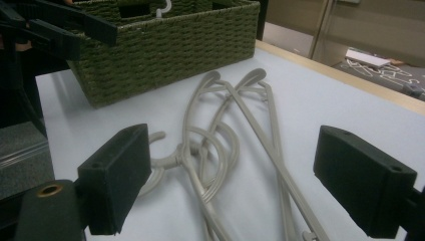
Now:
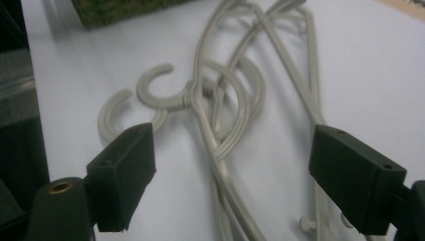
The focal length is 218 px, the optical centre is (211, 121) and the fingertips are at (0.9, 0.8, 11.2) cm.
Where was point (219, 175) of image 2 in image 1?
[207, 214]
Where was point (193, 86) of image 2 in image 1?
[183, 147]
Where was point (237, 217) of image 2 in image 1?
out of view
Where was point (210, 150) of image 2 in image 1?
[199, 195]
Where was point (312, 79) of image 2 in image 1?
[274, 135]
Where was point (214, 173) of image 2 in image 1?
[203, 213]
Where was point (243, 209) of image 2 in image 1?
[228, 239]
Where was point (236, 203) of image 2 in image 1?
[222, 235]
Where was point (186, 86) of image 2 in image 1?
[177, 148]
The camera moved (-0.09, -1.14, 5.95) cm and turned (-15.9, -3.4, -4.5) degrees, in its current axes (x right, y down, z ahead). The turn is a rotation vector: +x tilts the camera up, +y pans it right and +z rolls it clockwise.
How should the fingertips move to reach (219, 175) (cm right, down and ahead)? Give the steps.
Same point in image 1: (207, 214)
Lens distortion: small
Corrected for the turn = (207, 214) rotated by (15.9, 3.4, 4.5) degrees = (215, 149)
Disparity in y = 149 - 175 = -26 px
Pixels from centre = 149 - 121 = 28 px
Depth = (focal length × move down - pixels from centre × move ahead) / disparity = (218 × (-1.14) - 28 × 5.95) / (-26) = (-248.52 - 166.6) / (-26) = -415.12 / (-26) = 16.0 cm
Right of the camera = (x - centre x) × depth / focal length = (219 - 211) × 16.0 / 218 = 0.6 cm
Down from the camera = (y - centre y) × depth / focal length = (175 - 121) × 16.0 / 218 = 4.0 cm
From the fingertips = (right, down, depth) - fingertips = (0.6, 4.0, 16.0) - (0.9, 0.8, 11.2) = (-0.3, 3.2, 4.8) cm
Between the fingers? no
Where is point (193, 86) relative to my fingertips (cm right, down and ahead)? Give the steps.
Same point in image 1: (183, 147)
Lens distortion: small
Corrected for the turn = (183, 147) rotated by (15.9, 3.4, 4.5) degrees = (196, 84)
Disparity in x = 196 - 193 = 3 px, too small to triangulate
Estimated depth ≈ 22.3 cm
Right of the camera = (x - centre x) × depth / focal length = (193 - 211) × 22.3 / 218 = -1.8 cm
Down from the camera = (y - centre y) × depth / focal length = (86 - 121) × 22.3 / 218 = -3.6 cm
From the fingertips = (right, down, depth) - fingertips = (-1.8, -3.6, 22.3) - (0.9, 0.8, 11.2) = (-2.7, -4.4, 11.1) cm
Between the fingers? no
